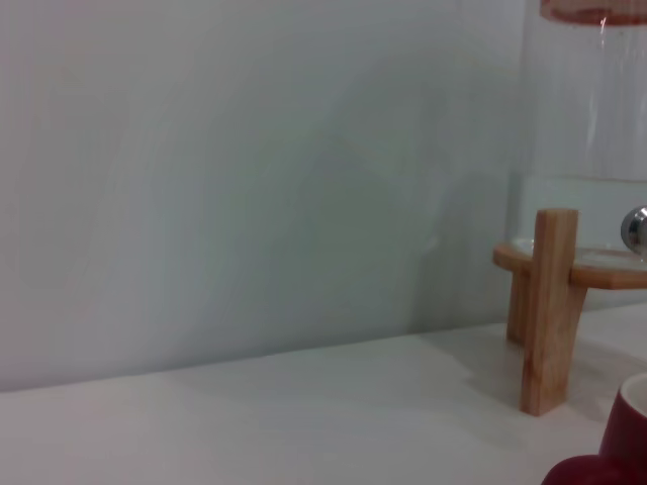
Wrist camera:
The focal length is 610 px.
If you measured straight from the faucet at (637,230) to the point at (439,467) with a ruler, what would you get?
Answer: 0.199 m
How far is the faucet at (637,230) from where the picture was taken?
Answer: 0.401 m
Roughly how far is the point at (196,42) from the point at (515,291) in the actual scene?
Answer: 0.357 m
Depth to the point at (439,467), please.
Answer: 0.353 m
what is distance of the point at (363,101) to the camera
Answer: 0.527 m
